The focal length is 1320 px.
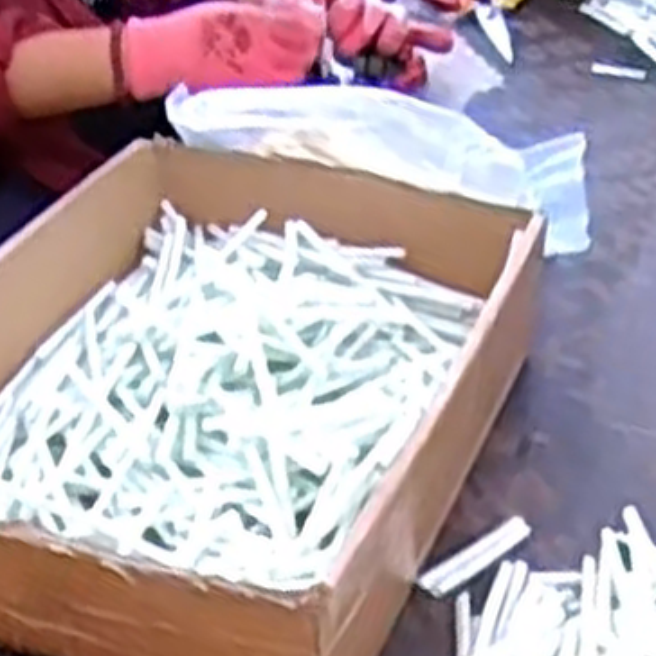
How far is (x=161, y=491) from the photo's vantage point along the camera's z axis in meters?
0.612

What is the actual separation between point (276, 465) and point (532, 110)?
0.464 m

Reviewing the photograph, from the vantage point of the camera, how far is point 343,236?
751 mm

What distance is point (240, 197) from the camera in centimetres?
76.4

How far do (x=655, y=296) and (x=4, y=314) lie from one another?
1.239 ft

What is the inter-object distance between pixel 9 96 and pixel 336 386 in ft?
1.469

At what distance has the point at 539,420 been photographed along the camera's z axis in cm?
69.9

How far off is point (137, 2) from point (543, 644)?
0.800m

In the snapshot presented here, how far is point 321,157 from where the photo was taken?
767 mm

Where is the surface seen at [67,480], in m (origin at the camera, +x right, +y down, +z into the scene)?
(-0.123, 0.072, 0.619)

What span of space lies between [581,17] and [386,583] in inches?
27.74

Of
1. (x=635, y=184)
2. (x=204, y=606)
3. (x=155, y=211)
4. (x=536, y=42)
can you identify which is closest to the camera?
(x=204, y=606)

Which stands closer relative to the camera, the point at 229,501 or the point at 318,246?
the point at 229,501

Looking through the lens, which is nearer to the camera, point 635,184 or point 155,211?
point 155,211

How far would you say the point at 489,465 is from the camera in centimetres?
66.8

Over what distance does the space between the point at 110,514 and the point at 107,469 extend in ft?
0.093

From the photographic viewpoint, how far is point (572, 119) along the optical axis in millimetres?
977

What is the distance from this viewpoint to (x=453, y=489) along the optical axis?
2.046 ft

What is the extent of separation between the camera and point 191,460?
0.628 metres

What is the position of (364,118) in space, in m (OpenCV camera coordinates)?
(0.020, -0.115, 0.729)

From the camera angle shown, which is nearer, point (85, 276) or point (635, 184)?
point (85, 276)

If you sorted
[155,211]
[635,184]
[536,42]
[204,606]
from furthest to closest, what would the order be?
[536,42], [635,184], [155,211], [204,606]

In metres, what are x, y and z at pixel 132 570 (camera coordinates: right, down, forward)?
(-0.071, 0.088, 0.479)
